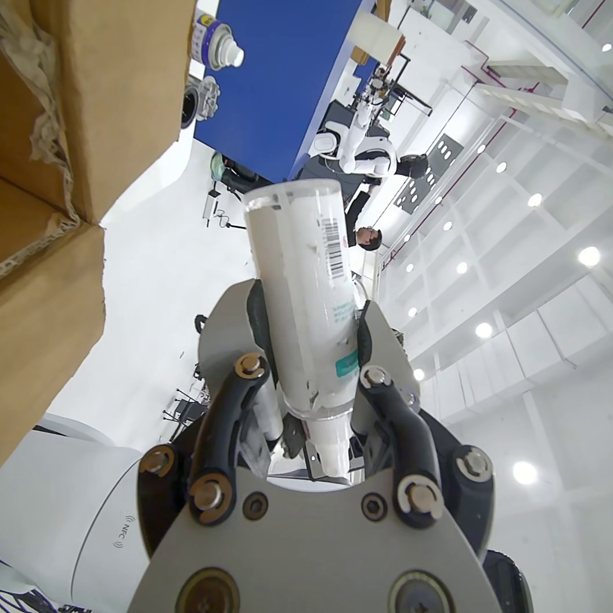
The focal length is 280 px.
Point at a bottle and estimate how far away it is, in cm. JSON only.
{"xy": [215, 47], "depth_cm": 26.7}
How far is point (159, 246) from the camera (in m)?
2.211
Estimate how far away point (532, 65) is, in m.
6.810
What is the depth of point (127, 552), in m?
0.345
